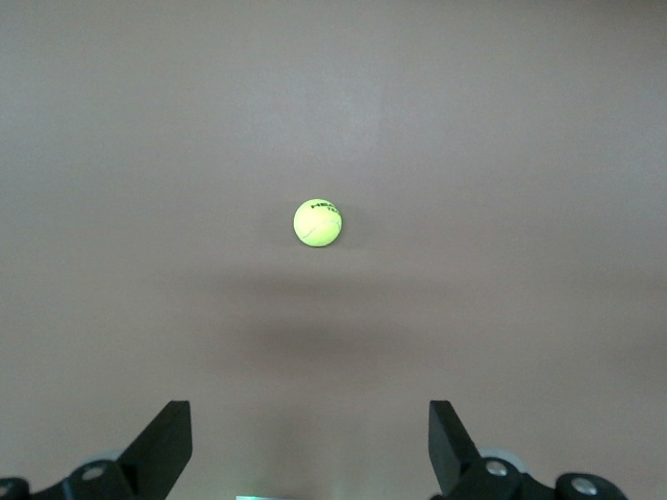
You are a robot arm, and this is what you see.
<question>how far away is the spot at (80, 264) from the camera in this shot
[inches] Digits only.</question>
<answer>23.8</answer>
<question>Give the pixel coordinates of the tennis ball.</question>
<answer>(318, 222)</answer>
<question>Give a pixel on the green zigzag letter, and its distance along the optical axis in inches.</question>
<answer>Green zigzag letter not found.</answer>
